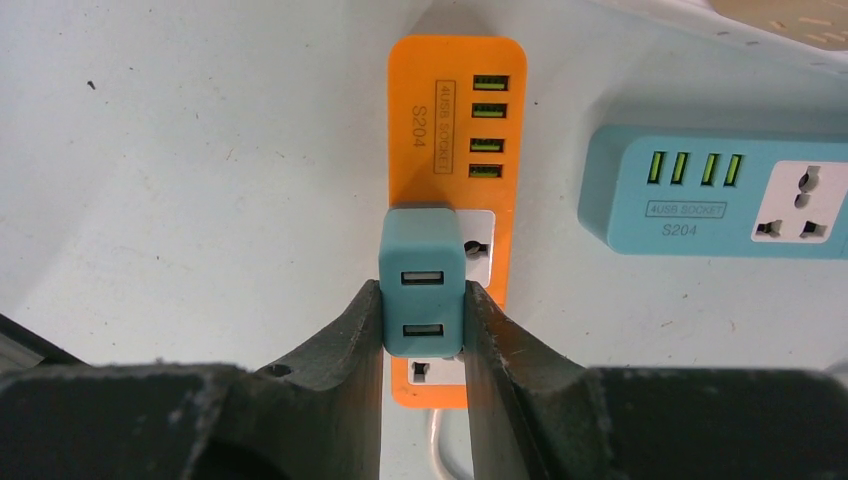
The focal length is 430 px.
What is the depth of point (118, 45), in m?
0.167
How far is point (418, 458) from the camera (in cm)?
25.1
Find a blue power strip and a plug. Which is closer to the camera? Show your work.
Blue power strip: at (715, 190), depth ≈ 16.8 cm
Plug: at (422, 262), depth ≈ 12.4 cm
Depths: 12.4 < 16.8
Closer to the camera: plug
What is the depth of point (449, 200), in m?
0.164
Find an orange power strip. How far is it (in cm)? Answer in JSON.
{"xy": [455, 90], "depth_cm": 14.9}
